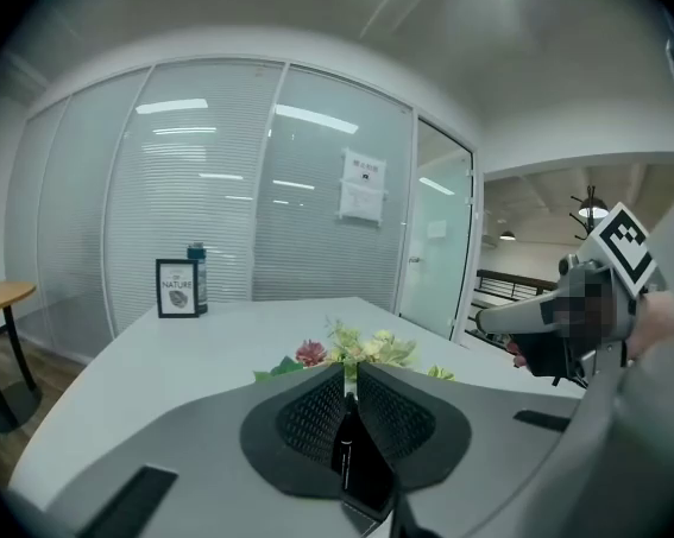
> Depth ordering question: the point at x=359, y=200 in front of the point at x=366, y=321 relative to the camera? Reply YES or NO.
NO.
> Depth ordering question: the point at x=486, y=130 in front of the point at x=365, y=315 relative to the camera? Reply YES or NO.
NO.
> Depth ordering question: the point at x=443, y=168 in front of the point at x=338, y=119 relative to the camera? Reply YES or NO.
NO.
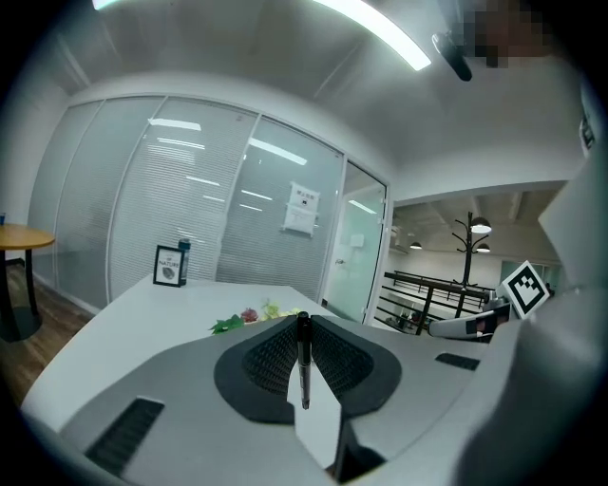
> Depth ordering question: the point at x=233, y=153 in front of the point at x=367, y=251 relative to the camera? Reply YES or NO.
YES.
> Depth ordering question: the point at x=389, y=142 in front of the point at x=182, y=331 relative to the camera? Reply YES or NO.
NO.
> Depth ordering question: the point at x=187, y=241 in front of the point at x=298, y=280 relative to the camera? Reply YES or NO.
YES.
